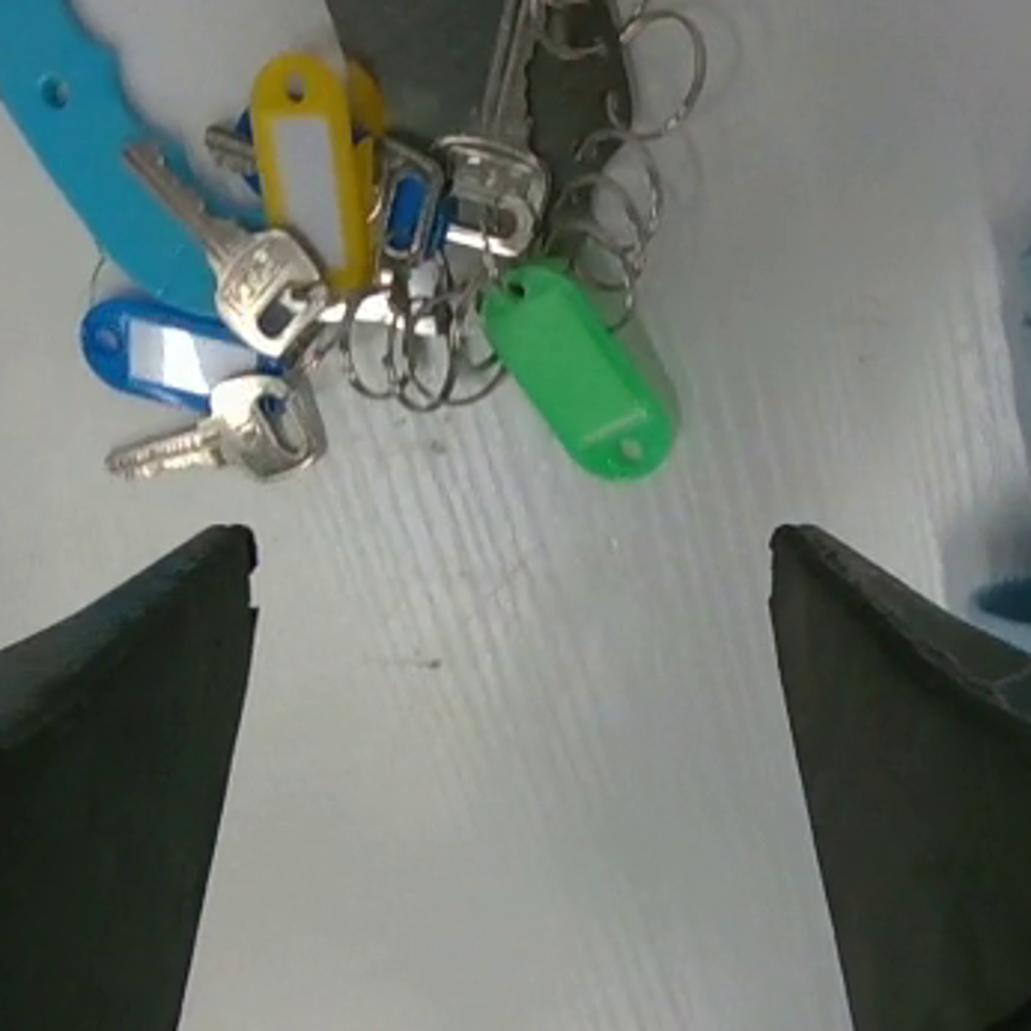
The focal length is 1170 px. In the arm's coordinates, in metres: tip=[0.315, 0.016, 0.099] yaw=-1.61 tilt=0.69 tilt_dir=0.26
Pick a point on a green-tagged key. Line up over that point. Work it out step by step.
Green-tagged key: at (558, 350)
Where the gripper would land: (611, 408)
Offset right in the image ≈ -0.009 m
Offset up in the image ≈ 0.012 m
Image right, in the arm's axes = (cos(yaw), sin(yaw)) = (cos(-1.61), sin(-1.61)) = (-0.039, -0.999)
Image up, in the arm's axes = (-sin(yaw), cos(yaw)) = (0.999, -0.039)
Move = offset right × image right + offset up × image up = -0.009 × (-0.039, -0.999) + 0.012 × (0.999, -0.039) = (0.012, 0.009) m
Target = tip + move = (0.315, 0.016) + (0.012, 0.009) = (0.327, 0.025) m
Length of the move = √(0.012² + 0.009²) = 0.015 m
Lined up before moving (within 0.02 m)? 0.015 < 0.02, so yes
